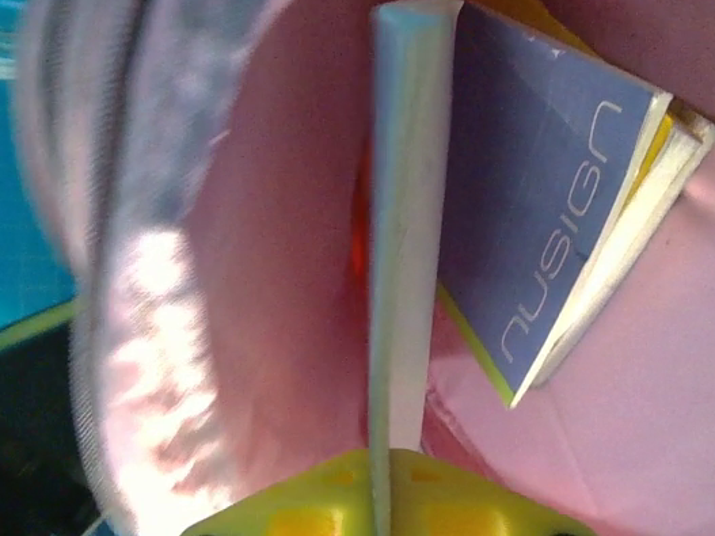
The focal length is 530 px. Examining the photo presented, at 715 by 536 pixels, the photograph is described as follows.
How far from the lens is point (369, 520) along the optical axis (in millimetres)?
66

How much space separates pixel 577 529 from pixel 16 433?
0.151m

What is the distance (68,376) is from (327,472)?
106mm

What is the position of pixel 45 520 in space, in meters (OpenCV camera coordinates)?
(-0.092, 0.075, 0.157)

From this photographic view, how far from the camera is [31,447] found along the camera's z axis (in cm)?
15.2

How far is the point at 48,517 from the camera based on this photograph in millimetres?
157

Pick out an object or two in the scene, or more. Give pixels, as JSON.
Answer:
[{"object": "pale book", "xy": [402, 221]}, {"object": "blue notebook", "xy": [551, 194]}]

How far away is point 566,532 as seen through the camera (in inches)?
2.41

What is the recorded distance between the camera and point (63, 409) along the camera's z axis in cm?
15.2

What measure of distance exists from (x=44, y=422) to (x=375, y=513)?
4.89 inches

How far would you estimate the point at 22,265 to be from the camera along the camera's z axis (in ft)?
2.138

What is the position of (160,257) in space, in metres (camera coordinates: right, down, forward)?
(-0.042, -0.002, 0.116)

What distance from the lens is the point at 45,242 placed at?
664 millimetres

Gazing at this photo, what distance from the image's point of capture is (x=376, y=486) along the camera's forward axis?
0.236ft
